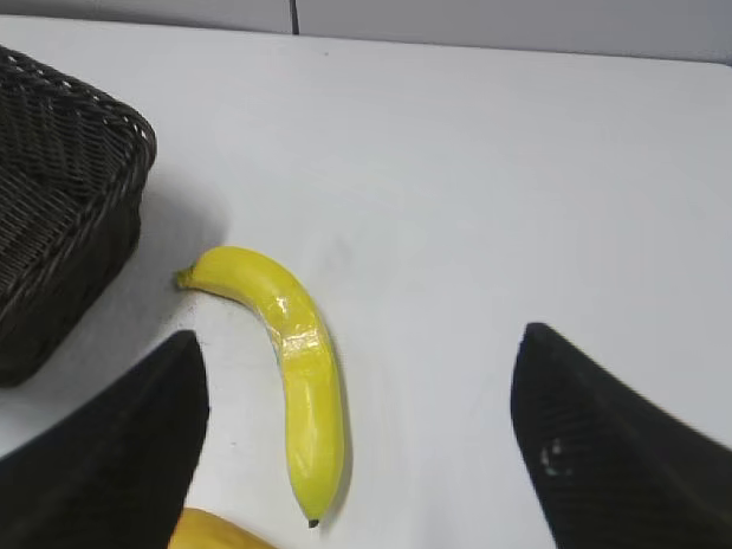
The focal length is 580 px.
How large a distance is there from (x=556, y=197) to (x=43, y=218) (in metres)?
0.353

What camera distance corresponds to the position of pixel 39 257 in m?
0.278

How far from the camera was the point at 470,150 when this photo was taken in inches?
16.88

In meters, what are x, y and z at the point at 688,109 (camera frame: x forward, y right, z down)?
(0.452, 0.252, -0.129)

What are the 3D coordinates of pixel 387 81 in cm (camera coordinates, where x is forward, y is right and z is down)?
(45.9, 1.7, -15.4)

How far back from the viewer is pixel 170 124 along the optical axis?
0.432m

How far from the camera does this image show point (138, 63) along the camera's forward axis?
1.515 ft

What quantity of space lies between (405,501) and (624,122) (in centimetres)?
32.3

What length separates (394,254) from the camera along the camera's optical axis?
387 millimetres

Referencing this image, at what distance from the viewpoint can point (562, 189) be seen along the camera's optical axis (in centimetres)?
41.5

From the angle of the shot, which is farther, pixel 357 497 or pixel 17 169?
pixel 17 169

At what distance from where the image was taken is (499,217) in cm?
40.3

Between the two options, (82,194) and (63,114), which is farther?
(82,194)

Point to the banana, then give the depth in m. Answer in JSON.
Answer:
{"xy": [298, 372], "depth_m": 0.318}

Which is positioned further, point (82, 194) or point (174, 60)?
point (174, 60)

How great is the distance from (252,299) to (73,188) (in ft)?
0.528

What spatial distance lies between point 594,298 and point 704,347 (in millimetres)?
70

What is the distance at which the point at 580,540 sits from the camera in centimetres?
9.3
